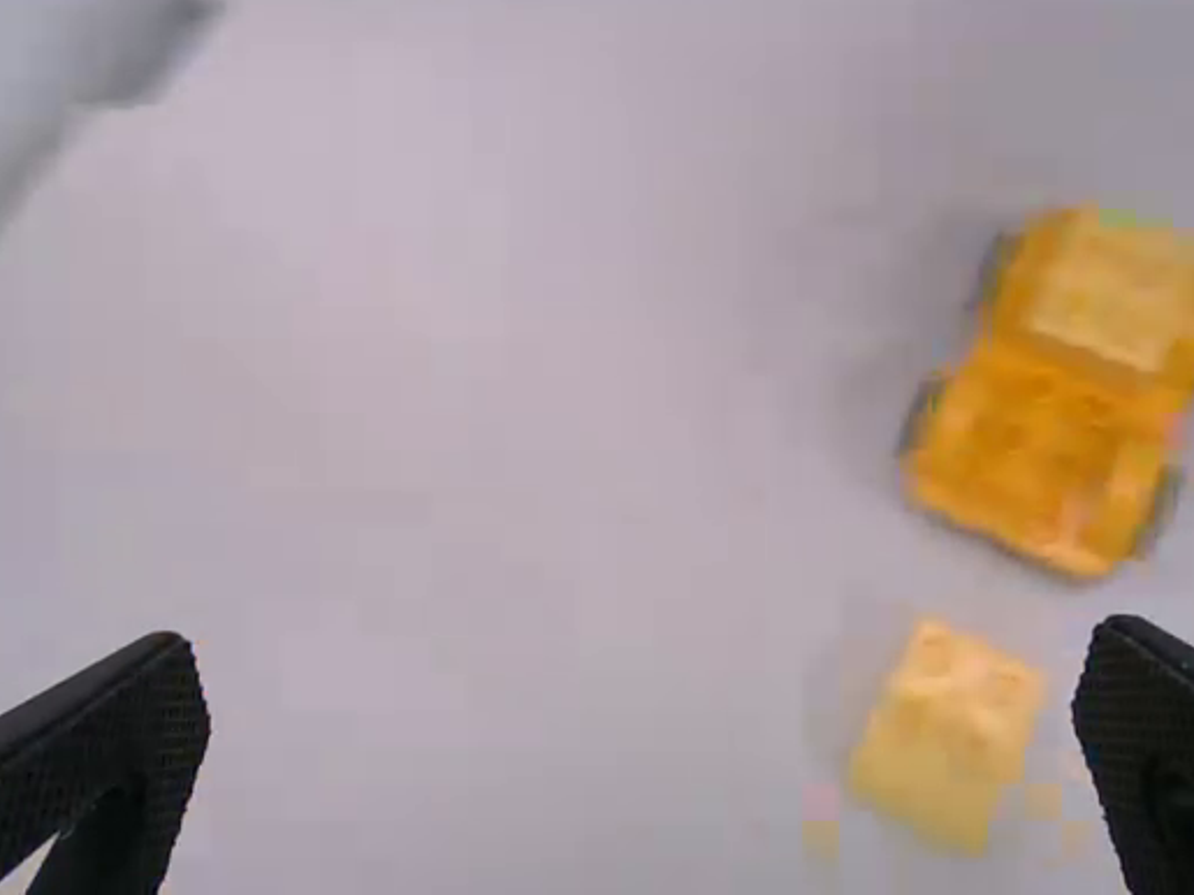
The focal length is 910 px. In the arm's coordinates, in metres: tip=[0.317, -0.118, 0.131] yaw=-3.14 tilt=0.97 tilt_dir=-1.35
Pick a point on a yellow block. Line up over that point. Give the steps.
Yellow block: at (949, 736)
Going straight down, the gripper lands at: (837, 755)
Error right in the image ~ 0.029 m
Error up in the image ~ 0.003 m
Image right, in the arm's axes = (cos(yaw), sin(yaw)) = (cos(-3.14), sin(-3.14)) = (-1.000, -0.002)
Image up, in the arm's axes = (-sin(yaw), cos(yaw)) = (0.002, -1.000)
Move = error right * image right + error up * image up = 0.029 * (-1.000, -0.002) + 0.003 * (0.002, -1.000) = (-0.029, -0.003) m
Target = tip + move = (0.317, -0.118) + (-0.029, -0.003) = (0.288, -0.121) m
Distance to move = sqrt((-0.029)**2 + (-0.003)**2) = 0.029 m
Lined up before moving (within 0.02 m)? 0.029 >= 0.02, so no
